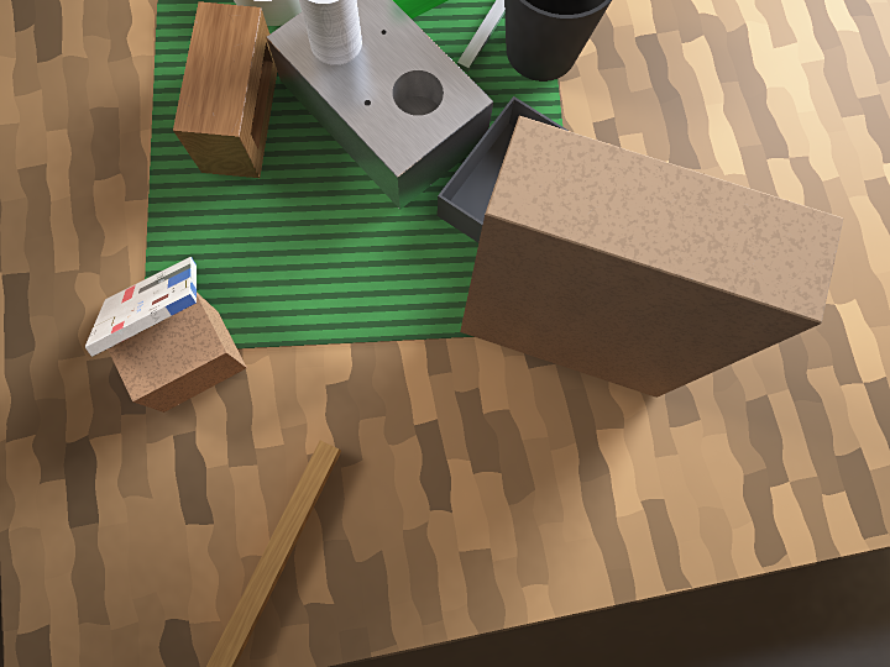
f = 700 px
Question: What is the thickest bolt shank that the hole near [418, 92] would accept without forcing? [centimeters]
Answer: 4.0 cm

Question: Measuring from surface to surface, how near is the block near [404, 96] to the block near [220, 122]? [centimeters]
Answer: 0.4 cm

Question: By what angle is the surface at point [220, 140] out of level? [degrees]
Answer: 88°

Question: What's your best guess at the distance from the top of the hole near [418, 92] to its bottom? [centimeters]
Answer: 3.6 cm

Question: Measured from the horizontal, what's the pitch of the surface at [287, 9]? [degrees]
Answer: 82°

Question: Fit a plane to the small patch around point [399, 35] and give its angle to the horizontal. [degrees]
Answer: 0°

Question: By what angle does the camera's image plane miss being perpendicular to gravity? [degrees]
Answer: 14°

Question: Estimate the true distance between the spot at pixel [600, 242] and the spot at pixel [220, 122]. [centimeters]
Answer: 32.7 cm

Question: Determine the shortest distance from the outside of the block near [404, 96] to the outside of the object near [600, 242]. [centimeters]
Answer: 8.3 cm

